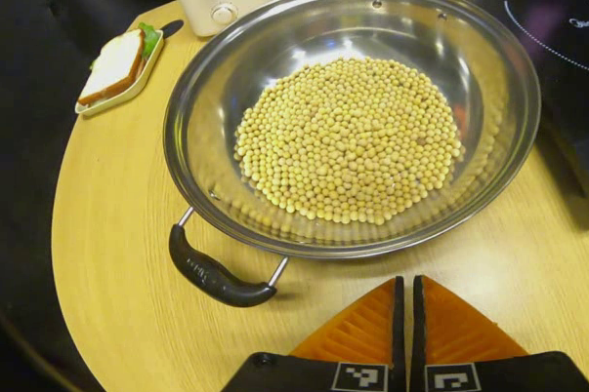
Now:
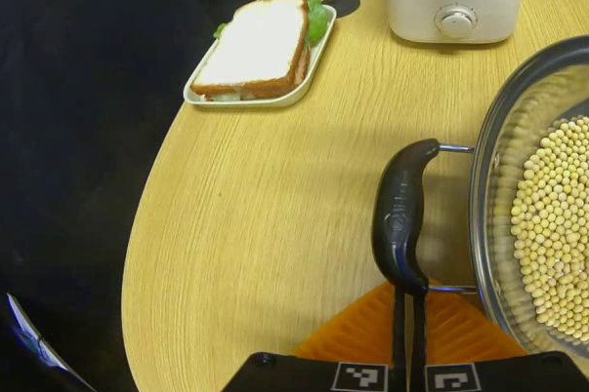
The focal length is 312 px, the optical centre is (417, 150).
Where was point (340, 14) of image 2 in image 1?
[167, 33]
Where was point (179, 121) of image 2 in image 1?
[75, 129]
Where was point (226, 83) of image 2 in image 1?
[96, 92]
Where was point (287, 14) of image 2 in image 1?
[131, 40]
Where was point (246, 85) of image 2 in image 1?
[107, 89]
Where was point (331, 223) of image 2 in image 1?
[153, 152]
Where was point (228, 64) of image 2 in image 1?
[96, 81]
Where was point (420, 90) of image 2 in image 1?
hidden
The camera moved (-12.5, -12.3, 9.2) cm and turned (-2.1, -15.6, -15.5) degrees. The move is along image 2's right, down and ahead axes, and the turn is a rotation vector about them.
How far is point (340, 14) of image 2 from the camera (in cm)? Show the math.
Match in image 1: (167, 33)
Lens distortion: too large to triangulate
Estimated depth ~ 31.3 cm
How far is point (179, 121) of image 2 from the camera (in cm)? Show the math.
Match in image 1: (75, 129)
Lens distortion: too large to triangulate
Estimated depth ~ 24.7 cm
